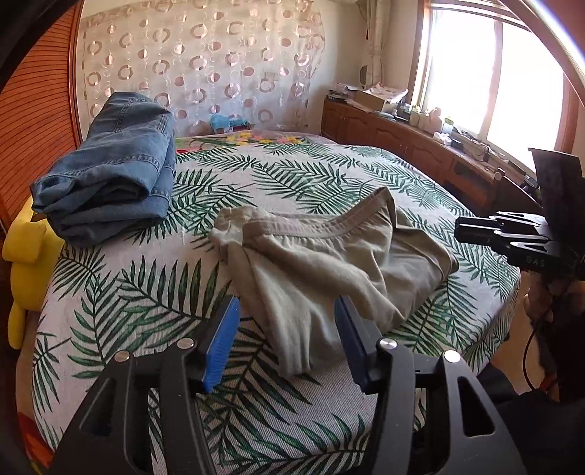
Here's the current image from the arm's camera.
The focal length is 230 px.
distance from camera to the spot at (253, 139), in meters? Answer: 1.21m
Report the point-to-point distance between the spot at (253, 243) and the spot at (253, 139). (in meters) Answer: 1.23m
For this image, determine the depth of the spot at (344, 113). (in meters) Answer: 1.76m
Say the depth of the spot at (406, 75). (in meters) Answer: 1.36m
The spot at (411, 76): how much farther than the spot at (355, 267), in meters? Answer: 1.15m
So how far away from us is the spot at (253, 243) in this picture, in meters? Answer: 0.18m
how far away is the spot at (102, 290) from the camera in this shot
(in meters) Answer: 0.15m
What is the true 3D distance from the spot at (102, 290) to the spot at (355, 267), in meters? Answer: 0.22m
